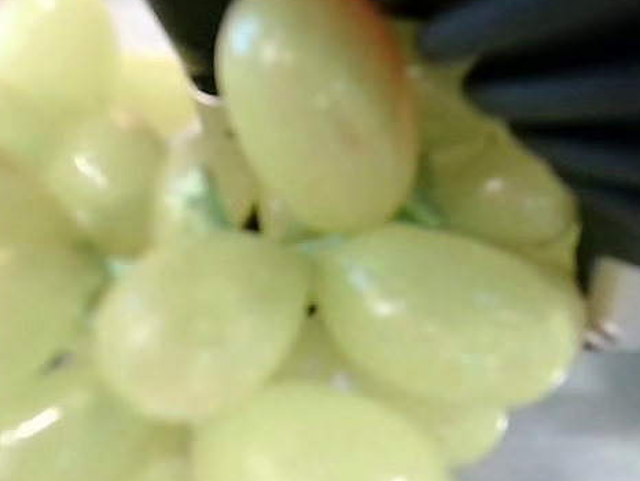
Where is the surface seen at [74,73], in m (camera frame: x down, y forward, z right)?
(-0.032, 0.091, -0.048)

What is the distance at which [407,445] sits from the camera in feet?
0.227

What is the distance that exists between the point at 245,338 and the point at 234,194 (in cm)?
2.5

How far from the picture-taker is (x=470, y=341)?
6.6cm

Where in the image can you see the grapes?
[315, 314]

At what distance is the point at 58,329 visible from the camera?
0.237ft

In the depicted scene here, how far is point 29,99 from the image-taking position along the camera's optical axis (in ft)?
0.283

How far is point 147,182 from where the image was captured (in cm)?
8.1

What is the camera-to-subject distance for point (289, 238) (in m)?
0.075

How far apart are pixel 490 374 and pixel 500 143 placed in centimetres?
4.0

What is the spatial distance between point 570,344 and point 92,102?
0.336 ft

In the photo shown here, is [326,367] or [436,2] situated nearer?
[436,2]

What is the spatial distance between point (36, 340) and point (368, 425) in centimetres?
5.6

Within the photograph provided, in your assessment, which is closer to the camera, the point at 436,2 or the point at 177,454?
the point at 436,2

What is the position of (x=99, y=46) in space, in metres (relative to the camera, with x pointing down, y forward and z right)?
(-0.039, 0.094, -0.045)

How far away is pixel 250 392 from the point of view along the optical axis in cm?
7.1

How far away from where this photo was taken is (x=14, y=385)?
2.83 inches
